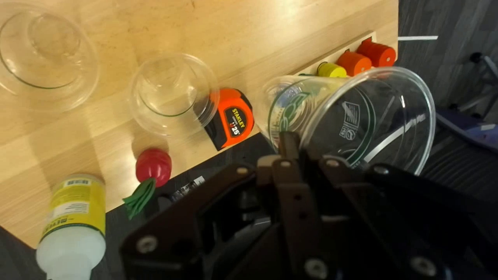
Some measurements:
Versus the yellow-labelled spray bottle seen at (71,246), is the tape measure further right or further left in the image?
right
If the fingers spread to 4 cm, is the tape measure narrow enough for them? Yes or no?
no
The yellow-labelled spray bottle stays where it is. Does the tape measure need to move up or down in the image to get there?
down
